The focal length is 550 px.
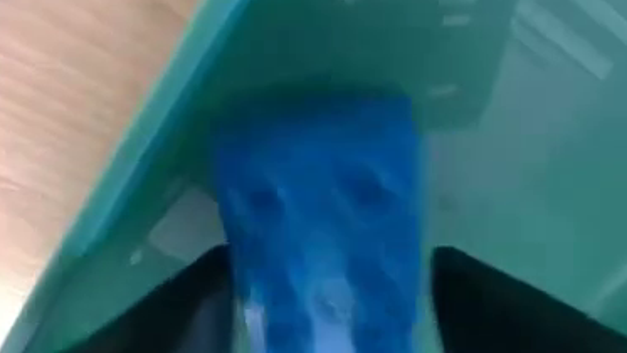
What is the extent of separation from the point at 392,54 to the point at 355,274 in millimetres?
45

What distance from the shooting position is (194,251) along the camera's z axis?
0.121 meters

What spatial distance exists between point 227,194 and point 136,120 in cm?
3.1

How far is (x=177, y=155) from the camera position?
0.368 ft

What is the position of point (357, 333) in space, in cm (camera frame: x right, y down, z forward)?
(0.8, 2.8, 9.7)

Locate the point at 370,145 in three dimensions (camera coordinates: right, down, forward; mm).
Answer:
(9, -5, 90)

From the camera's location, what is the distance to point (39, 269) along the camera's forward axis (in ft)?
0.406

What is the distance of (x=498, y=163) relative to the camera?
123 mm

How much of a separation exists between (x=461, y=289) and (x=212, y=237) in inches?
2.20

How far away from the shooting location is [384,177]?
3.57 inches

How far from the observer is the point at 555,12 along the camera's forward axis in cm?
10.9

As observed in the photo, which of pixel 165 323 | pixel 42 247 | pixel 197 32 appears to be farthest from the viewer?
pixel 42 247

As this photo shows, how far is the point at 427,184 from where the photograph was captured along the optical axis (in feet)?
0.403

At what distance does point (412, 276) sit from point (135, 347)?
0.165ft

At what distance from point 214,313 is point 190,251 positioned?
3.5cm

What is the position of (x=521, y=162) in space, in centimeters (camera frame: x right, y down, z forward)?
(4.6, -0.3, 12.4)

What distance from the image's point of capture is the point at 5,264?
122 mm

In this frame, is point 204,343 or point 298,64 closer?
point 204,343

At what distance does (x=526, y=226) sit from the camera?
5.21 inches

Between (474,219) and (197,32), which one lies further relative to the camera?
(474,219)

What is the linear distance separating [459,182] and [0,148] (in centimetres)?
10.0

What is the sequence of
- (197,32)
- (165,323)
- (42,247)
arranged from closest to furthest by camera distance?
(165,323) < (197,32) < (42,247)

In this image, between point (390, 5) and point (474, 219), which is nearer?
point (390, 5)
